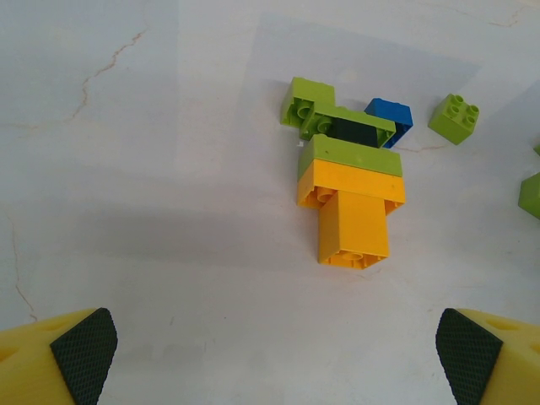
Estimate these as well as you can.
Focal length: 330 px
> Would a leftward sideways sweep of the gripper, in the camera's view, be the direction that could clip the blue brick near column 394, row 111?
no
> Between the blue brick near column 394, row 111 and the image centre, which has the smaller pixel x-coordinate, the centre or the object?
the centre
